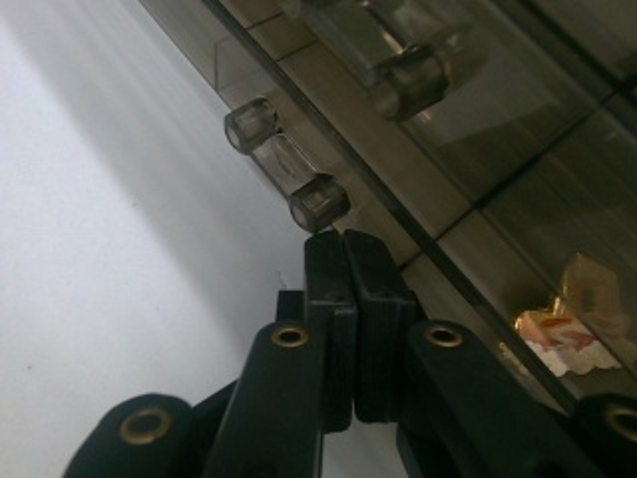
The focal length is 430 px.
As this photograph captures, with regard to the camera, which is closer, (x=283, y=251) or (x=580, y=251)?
(x=580, y=251)

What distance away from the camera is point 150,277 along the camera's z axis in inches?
4.06

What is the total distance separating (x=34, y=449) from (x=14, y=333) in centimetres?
2.5

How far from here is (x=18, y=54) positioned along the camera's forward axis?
118 mm

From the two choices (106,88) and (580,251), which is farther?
(106,88)

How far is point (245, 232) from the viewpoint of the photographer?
0.11 metres

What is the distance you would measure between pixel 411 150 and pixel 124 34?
0.329 feet

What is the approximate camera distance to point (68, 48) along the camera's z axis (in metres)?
0.12

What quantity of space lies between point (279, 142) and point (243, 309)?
42 mm

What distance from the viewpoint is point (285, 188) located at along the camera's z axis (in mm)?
106

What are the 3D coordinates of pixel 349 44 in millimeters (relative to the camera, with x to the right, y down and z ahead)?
(5, -32, 72)

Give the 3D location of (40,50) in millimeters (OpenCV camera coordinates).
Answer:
(-80, -55, 120)

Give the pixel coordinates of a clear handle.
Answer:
(291, 164)

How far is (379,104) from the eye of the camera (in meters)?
0.07

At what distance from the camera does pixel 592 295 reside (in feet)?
0.23

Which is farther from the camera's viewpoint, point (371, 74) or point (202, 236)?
point (202, 236)

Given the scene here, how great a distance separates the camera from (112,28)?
12.8cm
